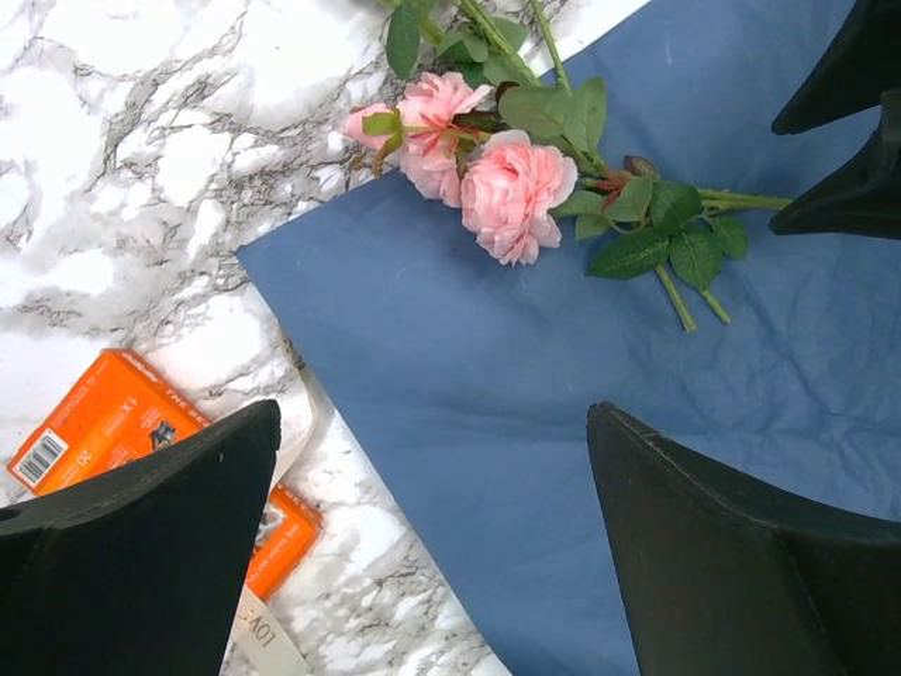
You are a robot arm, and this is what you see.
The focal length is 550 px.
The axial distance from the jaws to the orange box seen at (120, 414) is 105 mm.
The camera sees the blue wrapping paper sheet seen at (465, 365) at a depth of 365 mm.
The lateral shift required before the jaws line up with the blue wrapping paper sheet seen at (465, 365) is 14 mm right.
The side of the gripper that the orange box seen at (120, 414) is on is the left.
